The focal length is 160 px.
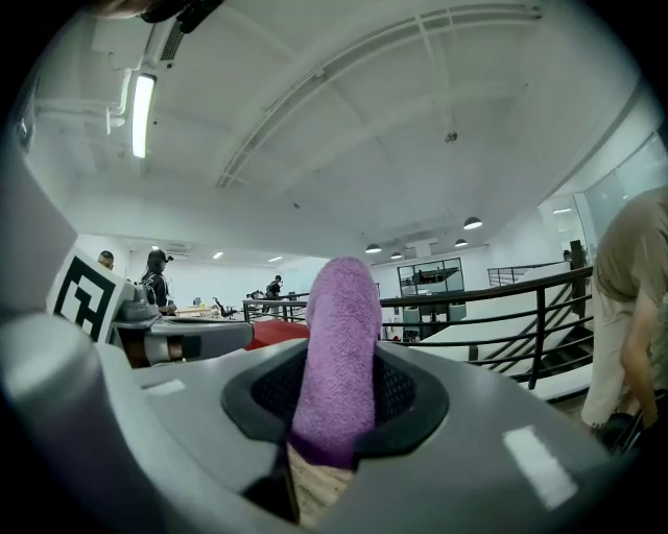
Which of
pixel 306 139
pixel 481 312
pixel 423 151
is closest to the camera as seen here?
pixel 481 312

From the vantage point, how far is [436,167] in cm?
302.9

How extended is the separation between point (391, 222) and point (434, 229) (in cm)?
235.3

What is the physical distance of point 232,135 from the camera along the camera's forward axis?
1.602 meters

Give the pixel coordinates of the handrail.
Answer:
[501,288]

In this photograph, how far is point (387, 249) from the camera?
25.364 ft

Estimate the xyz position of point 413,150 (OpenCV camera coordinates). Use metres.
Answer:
(1.550, -2.299, 2.664)

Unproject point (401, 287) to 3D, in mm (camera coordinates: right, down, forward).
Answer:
(3334, 1383, 7988)

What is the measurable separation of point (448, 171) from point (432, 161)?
2.034 ft

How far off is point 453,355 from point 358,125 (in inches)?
156.36

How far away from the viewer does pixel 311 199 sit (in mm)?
4189

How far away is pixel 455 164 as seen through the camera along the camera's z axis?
9.270 ft

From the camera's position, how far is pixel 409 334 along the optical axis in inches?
307.15

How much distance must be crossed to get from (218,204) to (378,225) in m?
5.212

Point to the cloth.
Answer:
(337, 355)

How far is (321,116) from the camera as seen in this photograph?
71.04 inches

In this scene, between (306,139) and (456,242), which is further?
(456,242)

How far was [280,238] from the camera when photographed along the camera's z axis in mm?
3646
